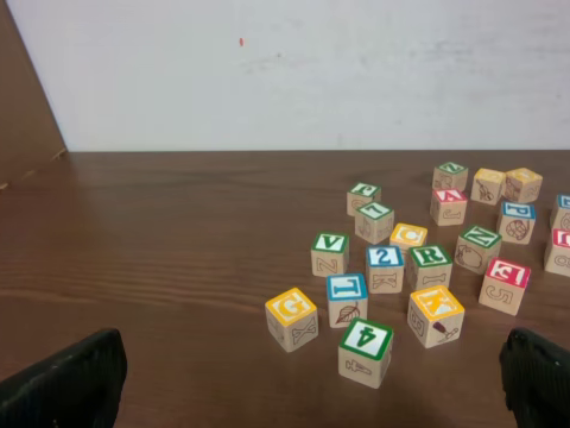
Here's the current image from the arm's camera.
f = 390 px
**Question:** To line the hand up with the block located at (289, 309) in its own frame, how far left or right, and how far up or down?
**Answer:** Left: 1.5 cm, then down: 11.8 cm

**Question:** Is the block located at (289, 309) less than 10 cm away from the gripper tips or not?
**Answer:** No

